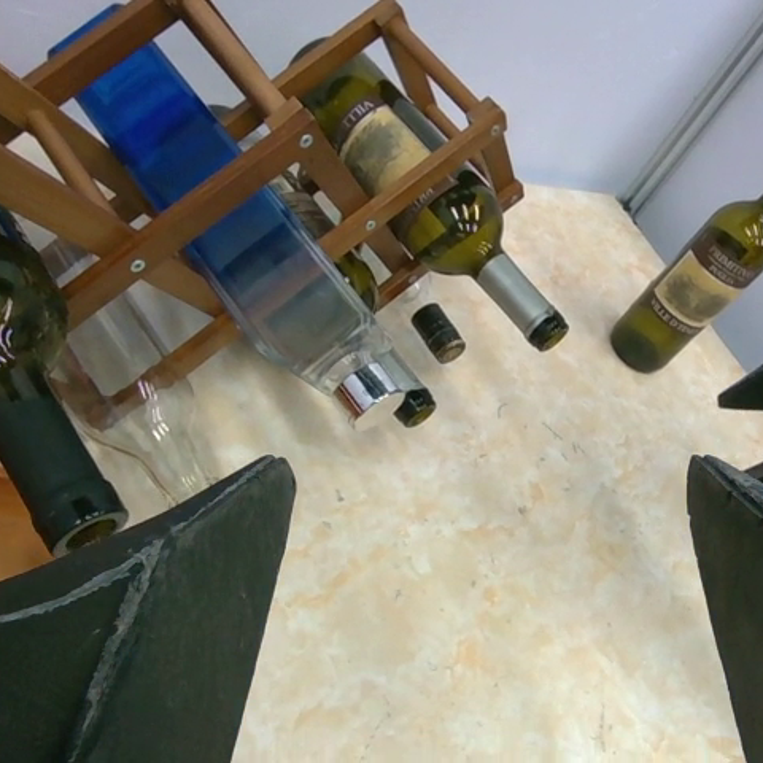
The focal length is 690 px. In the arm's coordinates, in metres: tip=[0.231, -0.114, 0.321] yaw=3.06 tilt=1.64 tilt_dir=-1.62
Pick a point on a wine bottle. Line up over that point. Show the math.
Wine bottle: pixel (449, 226)
Going straight down, the gripper lands: below the image
Gap right in the image: about 0.039 m
Gap up in the image: about 0.320 m
Image right, in the arm's axes = (cos(yaw), sin(yaw)) = (cos(3.06), sin(3.06)) = (-0.997, 0.082)
Image up, in the arm's axes = (-sin(yaw), cos(yaw)) = (-0.082, -0.997)
Move = gap right * image right + gap up * image up = 0.039 * (-0.997, 0.082) + 0.320 * (-0.082, -0.997) = (-0.065, -0.316) m
Goal = tip + move = (0.231, -0.114) + (-0.065, -0.316) = (0.166, -0.430) m
Length of the move = sqrt((-0.065)^2 + (-0.316)^2) = 0.323 m
Lined up to begin with (within 0.02 m)? 0.323 >= 0.02, so no
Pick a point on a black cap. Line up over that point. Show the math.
Black cap: pixel (444, 342)
Going straight down, the gripper lands: below the image
Gap right in the image: about 0.086 m
Gap up in the image: about 0.342 m
Image right, in the arm's axes = (cos(yaw), sin(yaw)) = (cos(3.06), sin(3.06)) = (-0.997, 0.082)
Image up, in the arm's axes = (-sin(yaw), cos(yaw)) = (-0.082, -0.997)
Move = gap right * image right + gap up * image up = 0.086 * (-0.997, 0.082) + 0.342 * (-0.082, -0.997) = (-0.114, -0.334) m
Goal = tip + move = (0.231, -0.114) + (-0.114, -0.334) = (0.117, -0.448) m
Length of the move = sqrt((-0.114)^2 + (-0.334)^2) = 0.353 m
Lined up to begin with (within 0.02 m)? 0.353 >= 0.02, so no
